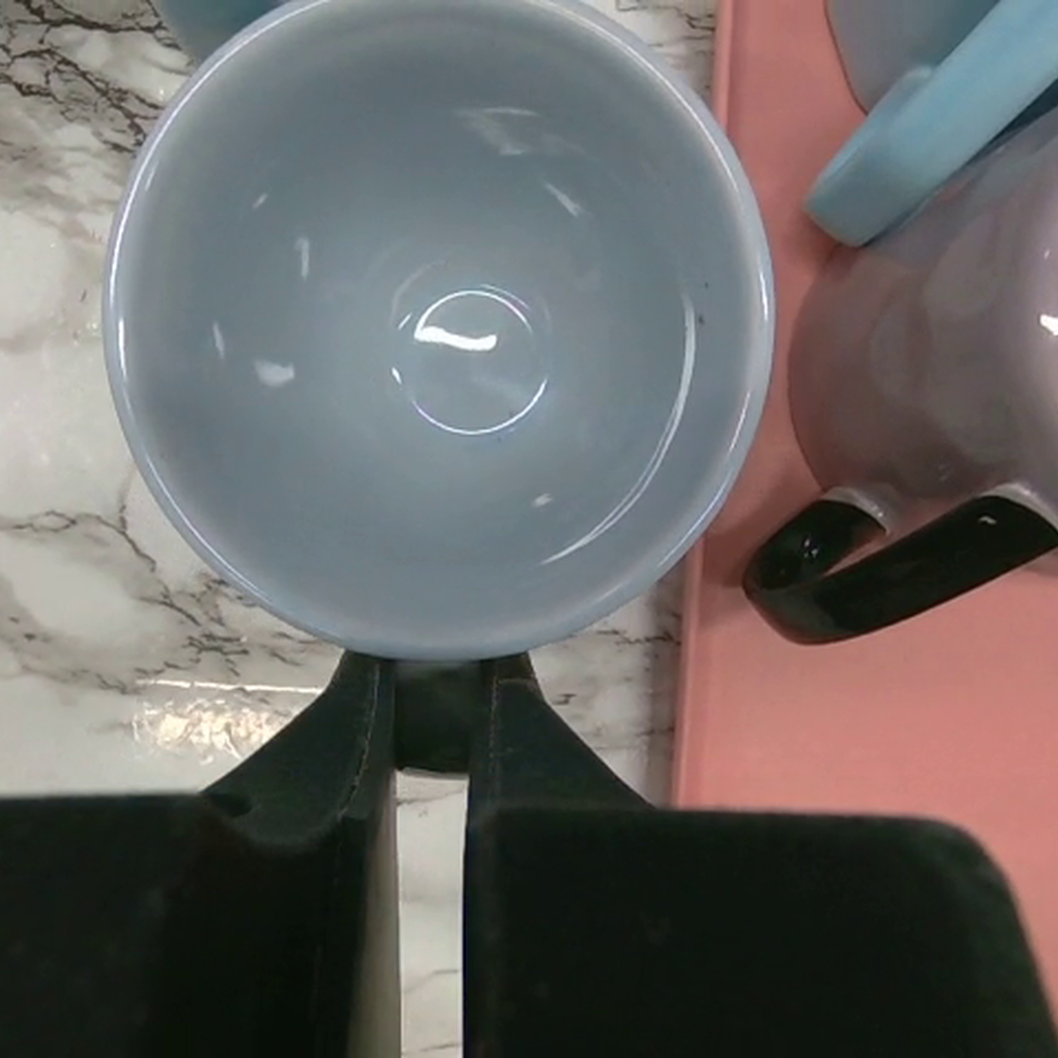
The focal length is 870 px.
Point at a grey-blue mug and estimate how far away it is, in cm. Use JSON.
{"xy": [439, 355], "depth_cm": 14.9}
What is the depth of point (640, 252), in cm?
12.4
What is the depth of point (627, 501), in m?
0.123
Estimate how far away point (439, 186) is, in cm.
13.2
